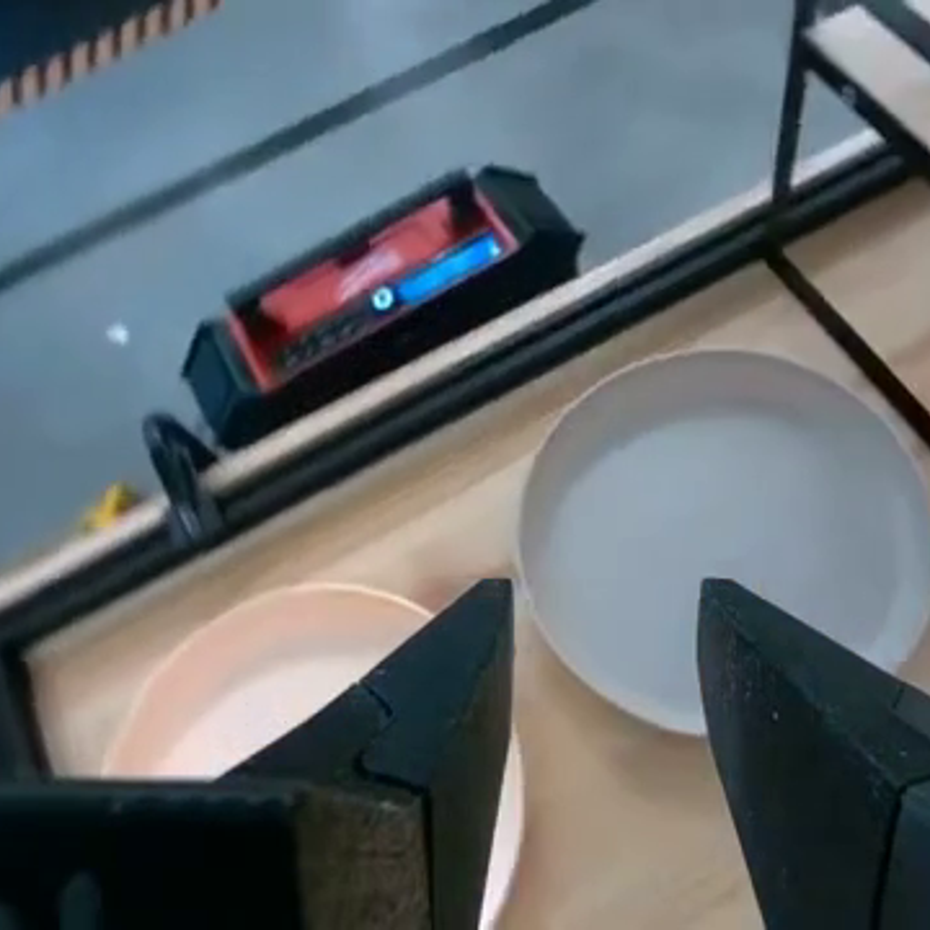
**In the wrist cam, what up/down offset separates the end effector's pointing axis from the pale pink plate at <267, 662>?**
164 millimeters down

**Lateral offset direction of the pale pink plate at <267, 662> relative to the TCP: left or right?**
Left

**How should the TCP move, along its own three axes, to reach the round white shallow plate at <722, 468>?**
77 millimeters to the right / 82 millimeters down / 288 millimeters forward

